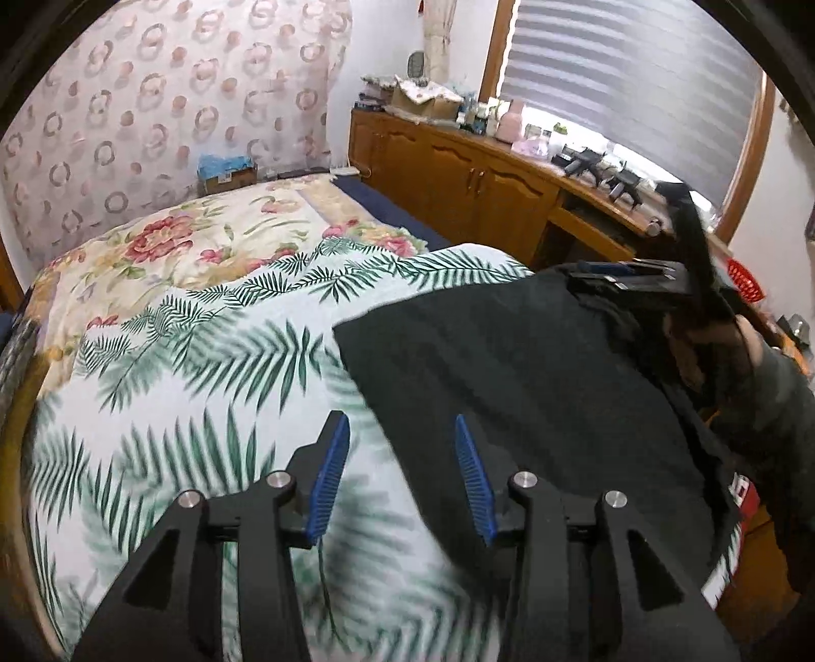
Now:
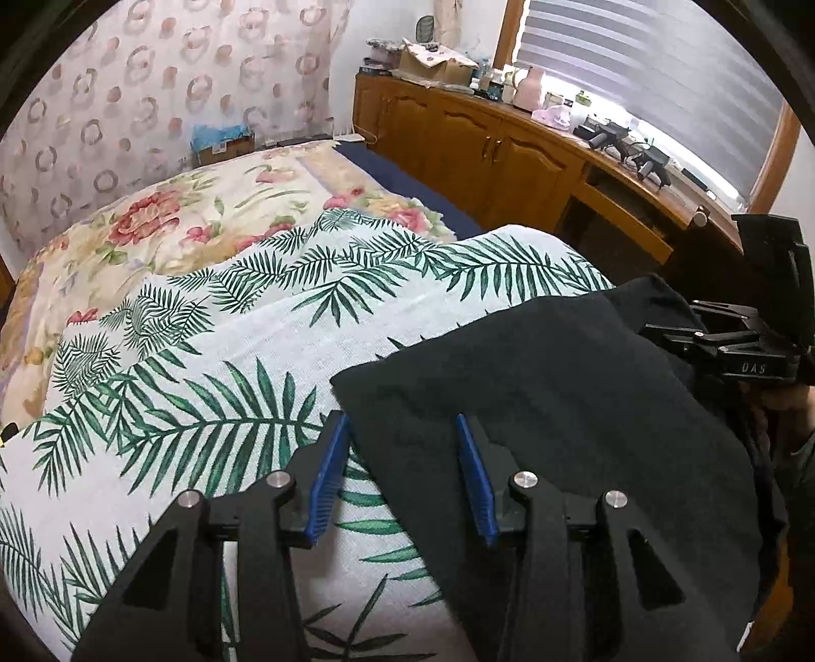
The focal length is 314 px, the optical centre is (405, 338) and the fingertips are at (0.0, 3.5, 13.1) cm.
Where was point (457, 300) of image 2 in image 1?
[415, 289]
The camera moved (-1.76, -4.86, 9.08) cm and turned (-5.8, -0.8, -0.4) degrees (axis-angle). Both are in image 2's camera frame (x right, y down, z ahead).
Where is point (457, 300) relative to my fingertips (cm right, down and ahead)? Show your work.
In image 1: (415, 289)
Lens distortion: small
Corrected for the turn = (415, 289) rotated by (5.8, 0.8, 0.4) degrees = (420, 256)
Shift in y = 256 − 300 = -44 px
Pixels from centre = 256 − 338 = -82 px
Depth = (focal length × move down − pixels from centre × move ahead) / shift = (314 × (-4.86) − (-82) × 9.08) / (-44) = (-1526.04 − (-744.56)) / (-44) = -781.48 / (-44) = 17.8 cm
Right of the camera = (x − centre x) × depth / focal length = (457 − 405) × 17.8 / 314 = 2.9 cm
Down from the camera = (y − centre y) × depth / focal length = (300 − 338) × 17.8 / 314 = -2.2 cm
Offset = (right, down, depth) − fingertips = (2.9, -2.2, 17.8) − (0.0, 3.5, 13.1) = (2.9, -5.7, 4.7) cm
Is that point where the fingertips would close? no
